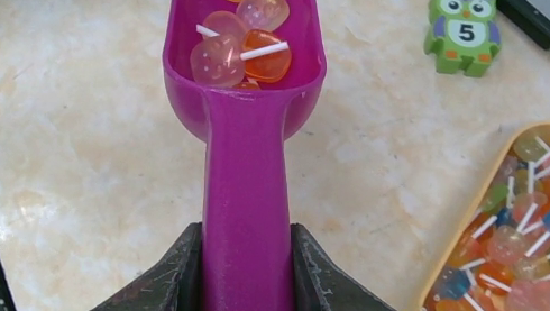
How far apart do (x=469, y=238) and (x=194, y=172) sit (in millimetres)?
187

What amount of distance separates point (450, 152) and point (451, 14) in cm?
11.2

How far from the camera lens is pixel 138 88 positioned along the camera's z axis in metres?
0.37

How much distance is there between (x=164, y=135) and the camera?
1.173 ft

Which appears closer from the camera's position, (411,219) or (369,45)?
(411,219)

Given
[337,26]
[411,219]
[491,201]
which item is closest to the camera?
[491,201]

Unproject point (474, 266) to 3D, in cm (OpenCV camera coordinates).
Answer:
(12.3, 6.9, 29.9)

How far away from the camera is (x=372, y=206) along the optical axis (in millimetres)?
341

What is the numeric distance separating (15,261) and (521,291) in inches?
12.87

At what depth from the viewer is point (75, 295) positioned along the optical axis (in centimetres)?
31.0

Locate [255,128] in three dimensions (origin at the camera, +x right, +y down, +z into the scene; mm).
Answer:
(-6, -8, 142)

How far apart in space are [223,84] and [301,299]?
0.11 meters

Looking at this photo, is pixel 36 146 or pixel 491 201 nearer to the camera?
pixel 491 201

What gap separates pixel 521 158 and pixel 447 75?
9.3cm

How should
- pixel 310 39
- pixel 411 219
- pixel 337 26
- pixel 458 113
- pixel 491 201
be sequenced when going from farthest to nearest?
pixel 337 26 → pixel 458 113 → pixel 411 219 → pixel 491 201 → pixel 310 39

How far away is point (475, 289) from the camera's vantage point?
0.956ft

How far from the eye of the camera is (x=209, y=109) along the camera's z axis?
5.74 inches

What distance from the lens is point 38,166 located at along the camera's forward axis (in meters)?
0.34

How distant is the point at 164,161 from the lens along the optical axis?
1.147ft

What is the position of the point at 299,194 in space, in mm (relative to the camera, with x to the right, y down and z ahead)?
(17, 28, 342)

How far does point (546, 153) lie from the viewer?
0.32 metres

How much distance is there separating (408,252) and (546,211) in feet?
0.29
